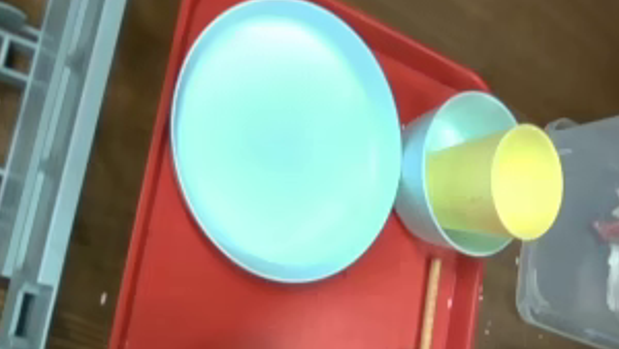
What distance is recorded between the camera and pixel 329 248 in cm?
46.7

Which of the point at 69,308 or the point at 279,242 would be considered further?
the point at 279,242

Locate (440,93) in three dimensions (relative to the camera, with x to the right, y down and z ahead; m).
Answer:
(0.101, -0.063, 0.566)

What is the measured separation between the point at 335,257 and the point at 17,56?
24.0 centimetres

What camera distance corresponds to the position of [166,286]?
1.315ft

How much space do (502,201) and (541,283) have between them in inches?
6.64

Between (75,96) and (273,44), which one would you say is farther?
(273,44)

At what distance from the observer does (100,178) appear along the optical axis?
38.2 centimetres

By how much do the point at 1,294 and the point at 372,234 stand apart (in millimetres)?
253

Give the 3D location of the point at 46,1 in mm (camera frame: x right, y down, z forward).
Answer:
(-147, -97, 367)

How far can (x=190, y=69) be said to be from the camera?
1.361 feet

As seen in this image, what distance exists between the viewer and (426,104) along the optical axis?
21.86 inches

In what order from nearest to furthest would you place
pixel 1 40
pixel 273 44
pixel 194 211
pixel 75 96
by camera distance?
1. pixel 75 96
2. pixel 1 40
3. pixel 194 211
4. pixel 273 44

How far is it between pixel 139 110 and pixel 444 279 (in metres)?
0.284

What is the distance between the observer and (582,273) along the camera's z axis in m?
0.566

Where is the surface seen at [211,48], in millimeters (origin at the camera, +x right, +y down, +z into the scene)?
(-64, -80, 434)

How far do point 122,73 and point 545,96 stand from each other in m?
0.411

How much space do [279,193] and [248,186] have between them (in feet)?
0.082

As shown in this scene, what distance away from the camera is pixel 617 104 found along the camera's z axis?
726mm

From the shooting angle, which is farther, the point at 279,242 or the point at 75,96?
the point at 279,242

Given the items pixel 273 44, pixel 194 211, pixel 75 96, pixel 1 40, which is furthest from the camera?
pixel 273 44

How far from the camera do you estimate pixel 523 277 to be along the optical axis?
608 millimetres

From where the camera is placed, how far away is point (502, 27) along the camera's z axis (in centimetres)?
62.4
